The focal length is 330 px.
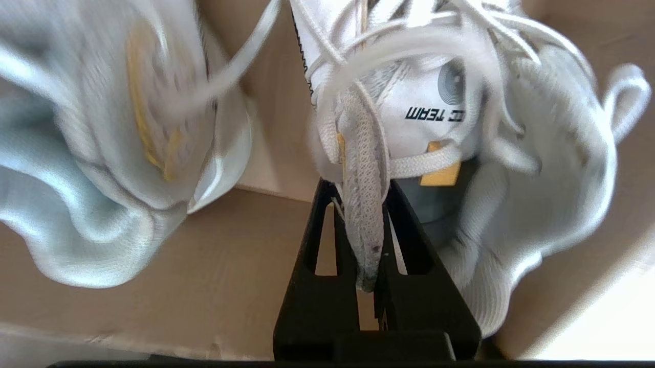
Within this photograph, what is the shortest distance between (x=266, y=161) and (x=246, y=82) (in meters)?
0.051

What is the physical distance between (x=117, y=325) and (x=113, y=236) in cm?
5.1

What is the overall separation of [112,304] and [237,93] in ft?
0.386

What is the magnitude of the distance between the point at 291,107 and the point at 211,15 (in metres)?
0.061

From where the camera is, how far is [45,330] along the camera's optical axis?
13.7 centimetres

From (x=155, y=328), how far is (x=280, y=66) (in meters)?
0.142

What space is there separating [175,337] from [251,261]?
2.01 inches

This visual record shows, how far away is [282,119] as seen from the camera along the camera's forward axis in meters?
0.196

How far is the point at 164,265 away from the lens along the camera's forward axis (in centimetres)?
17.0

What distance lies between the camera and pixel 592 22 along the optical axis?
134 millimetres

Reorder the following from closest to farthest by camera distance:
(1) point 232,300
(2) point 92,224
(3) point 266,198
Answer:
(2) point 92,224
(1) point 232,300
(3) point 266,198

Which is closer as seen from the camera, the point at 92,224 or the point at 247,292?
the point at 92,224

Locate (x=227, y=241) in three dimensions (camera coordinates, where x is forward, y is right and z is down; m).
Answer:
(0.188, -0.058, 0.032)

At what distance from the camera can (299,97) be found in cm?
19.0

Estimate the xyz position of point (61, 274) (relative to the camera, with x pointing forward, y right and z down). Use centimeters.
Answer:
(11.6, -9.5, 3.2)

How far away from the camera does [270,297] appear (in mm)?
165

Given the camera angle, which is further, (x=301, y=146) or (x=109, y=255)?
(x=301, y=146)

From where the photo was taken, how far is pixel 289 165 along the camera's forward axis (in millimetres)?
212

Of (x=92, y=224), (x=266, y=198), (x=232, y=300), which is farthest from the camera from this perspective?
(x=266, y=198)

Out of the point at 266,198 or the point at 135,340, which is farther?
the point at 266,198

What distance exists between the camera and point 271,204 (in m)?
0.217

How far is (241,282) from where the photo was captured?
169 mm

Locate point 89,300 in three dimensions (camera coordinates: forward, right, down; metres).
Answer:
(0.148, -0.109, 0.053)
